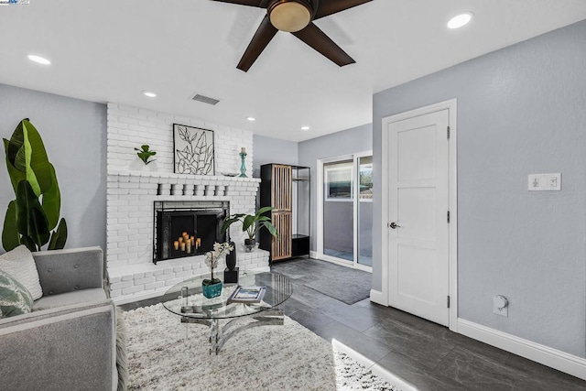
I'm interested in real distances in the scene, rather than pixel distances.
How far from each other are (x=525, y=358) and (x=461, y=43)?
247cm

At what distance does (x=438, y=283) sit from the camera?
253cm

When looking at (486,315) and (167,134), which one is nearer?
(486,315)

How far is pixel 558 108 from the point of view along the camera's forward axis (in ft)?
6.30

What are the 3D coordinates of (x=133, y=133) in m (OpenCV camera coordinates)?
(-2.18, -0.85, 3.63)

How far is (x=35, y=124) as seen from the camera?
3.08 m

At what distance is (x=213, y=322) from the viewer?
6.86ft

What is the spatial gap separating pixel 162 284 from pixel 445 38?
3894 mm

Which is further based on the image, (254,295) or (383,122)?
(383,122)

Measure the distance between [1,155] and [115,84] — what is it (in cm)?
149

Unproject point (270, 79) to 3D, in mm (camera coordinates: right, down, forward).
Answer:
(-233, -1206, 2754)

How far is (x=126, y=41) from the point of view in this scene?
6.93 feet

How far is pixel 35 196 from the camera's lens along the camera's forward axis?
2453 millimetres

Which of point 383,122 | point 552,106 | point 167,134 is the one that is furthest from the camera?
point 167,134

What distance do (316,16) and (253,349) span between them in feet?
7.63

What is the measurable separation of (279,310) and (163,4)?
2356 mm

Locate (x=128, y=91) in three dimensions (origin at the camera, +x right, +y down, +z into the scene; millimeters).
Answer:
(-1902, -1208, 3072)

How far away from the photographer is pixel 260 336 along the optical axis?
225cm

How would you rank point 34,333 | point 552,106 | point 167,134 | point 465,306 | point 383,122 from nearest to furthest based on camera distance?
point 34,333
point 552,106
point 465,306
point 383,122
point 167,134

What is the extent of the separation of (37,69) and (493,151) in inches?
167

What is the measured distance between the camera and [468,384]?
5.65ft

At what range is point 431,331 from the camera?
2.38 meters
